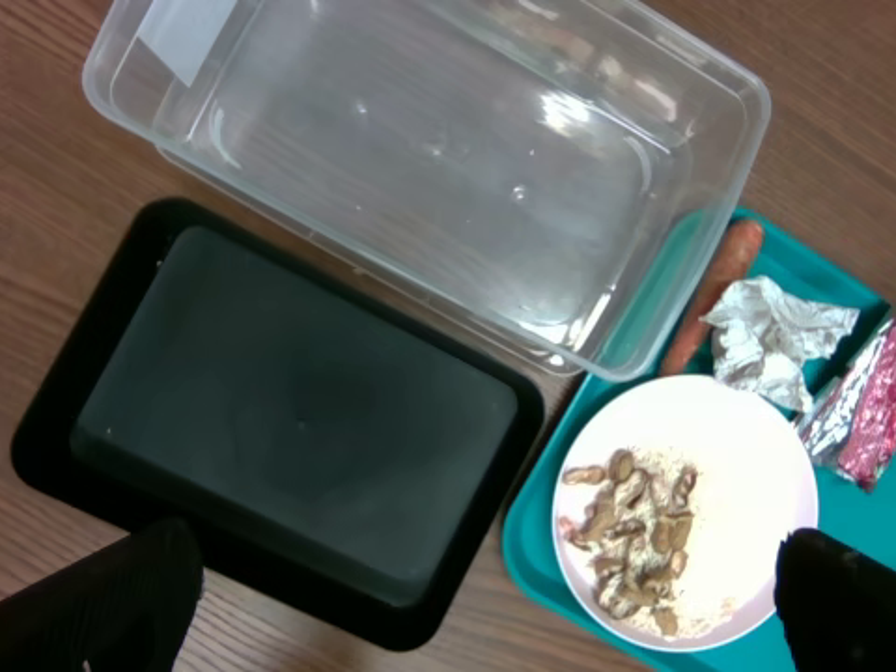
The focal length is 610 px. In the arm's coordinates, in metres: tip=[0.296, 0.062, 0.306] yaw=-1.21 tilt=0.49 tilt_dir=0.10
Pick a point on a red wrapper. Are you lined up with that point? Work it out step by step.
Red wrapper: at (852, 428)
Where the gripper would land: (421, 395)
Error right in the image ~ 0.286 m
Error up in the image ~ -0.018 m
Image right, in the arm's axes = (cos(yaw), sin(yaw)) = (cos(-1.21), sin(-1.21)) = (0.353, -0.936)
Image up, in the arm's axes = (-sin(yaw), cos(yaw)) = (0.936, 0.353)
Move = error right * image right + error up * image up = 0.286 * (0.353, -0.936) + (-0.018) * (0.936, 0.353) = (0.084, -0.274) m
Goal = tip + move = (0.296, 0.062) + (0.084, -0.274) = (0.380, -0.212) m
Distance to move = sqrt(0.084**2 + (-0.274)**2) = 0.287 m
Lined up (within 0.02 m)? 0.287 >= 0.02, so no
